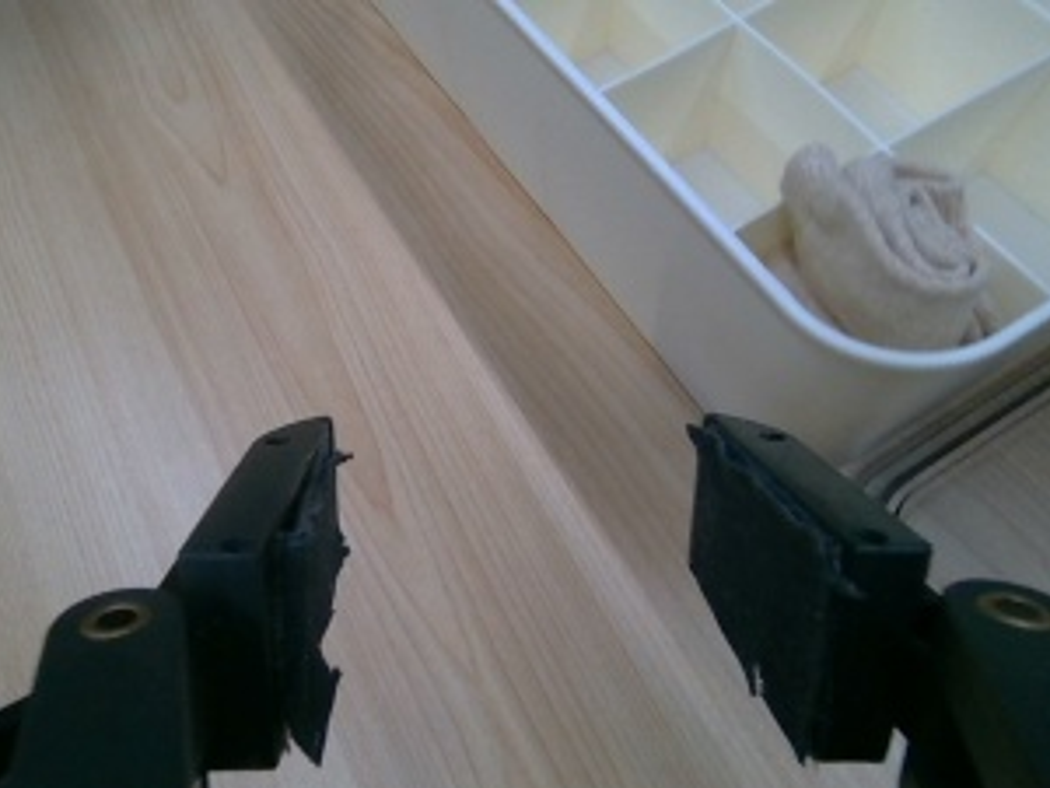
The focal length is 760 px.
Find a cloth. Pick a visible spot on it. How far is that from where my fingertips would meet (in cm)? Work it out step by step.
Where the fingertips would meet: at (514, 464), depth: about 11.2 cm
Cloth: at (880, 243), depth: about 15.0 cm
Ahead = object depth - fingertip depth = 15.0 - 11.2 = 3.8 cm
Right of the fingertips: about 7.6 cm
Down from the fingertips: about -4.1 cm
Straight-line distance = sqrt(ahead^2 + right^2 + down^2) = sqrt(3.8^2 + 7.6^2 + (-4.1)^2) = 9.4 cm
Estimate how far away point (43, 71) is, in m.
0.314
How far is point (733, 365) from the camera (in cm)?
17.8
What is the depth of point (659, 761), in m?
0.184
